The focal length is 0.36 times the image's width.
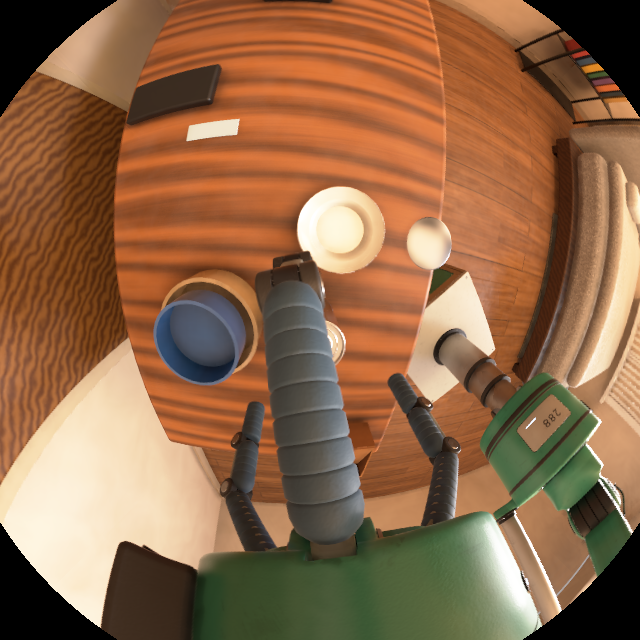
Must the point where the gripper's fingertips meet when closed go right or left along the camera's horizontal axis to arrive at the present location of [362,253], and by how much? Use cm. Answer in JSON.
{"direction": "right", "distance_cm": 5.6}

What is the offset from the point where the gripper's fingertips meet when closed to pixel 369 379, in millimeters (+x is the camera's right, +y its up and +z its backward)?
(87, -71, -206)

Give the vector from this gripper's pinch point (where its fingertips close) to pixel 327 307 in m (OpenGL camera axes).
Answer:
(0.011, 0.047, -0.109)

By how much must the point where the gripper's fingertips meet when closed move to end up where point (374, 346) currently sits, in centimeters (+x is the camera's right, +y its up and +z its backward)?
(8.8, -1.0, -18.0)

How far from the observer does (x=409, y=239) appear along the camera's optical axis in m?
0.290

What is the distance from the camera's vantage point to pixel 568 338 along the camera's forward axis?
38.05 inches

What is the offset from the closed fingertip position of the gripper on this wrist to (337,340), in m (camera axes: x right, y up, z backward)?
(0.020, 0.010, -0.071)

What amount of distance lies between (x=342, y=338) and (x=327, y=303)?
0.076m

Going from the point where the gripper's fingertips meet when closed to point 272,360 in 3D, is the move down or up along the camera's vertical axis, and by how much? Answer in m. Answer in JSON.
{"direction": "up", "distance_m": 0.023}

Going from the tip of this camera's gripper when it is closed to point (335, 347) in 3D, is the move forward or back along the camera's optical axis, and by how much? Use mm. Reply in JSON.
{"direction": "forward", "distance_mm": 75}

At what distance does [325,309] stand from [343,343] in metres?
0.048

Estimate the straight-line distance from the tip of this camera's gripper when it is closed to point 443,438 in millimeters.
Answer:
107

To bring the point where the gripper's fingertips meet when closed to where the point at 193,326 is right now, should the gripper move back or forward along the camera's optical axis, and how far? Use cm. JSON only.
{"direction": "forward", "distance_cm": 8.3}

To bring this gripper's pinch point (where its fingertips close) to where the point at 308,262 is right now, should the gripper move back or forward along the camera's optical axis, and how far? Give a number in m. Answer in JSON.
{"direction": "back", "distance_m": 0.111}

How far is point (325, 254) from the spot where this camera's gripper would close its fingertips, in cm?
15.4

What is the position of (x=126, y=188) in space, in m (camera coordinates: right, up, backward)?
(-0.293, 0.199, -0.215)

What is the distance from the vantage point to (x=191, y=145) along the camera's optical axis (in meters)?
0.210

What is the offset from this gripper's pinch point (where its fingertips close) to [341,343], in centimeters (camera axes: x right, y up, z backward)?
(2.5, 0.6, -7.4)

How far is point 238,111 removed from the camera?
19.9cm
